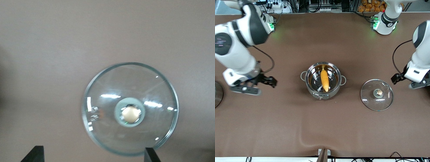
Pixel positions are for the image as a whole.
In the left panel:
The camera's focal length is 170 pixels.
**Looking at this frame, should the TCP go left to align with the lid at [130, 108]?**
nope

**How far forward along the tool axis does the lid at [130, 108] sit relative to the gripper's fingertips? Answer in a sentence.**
Along the gripper's pointing direction, the lid at [130, 108] lies ahead of the fingertips by 0.220 meters.

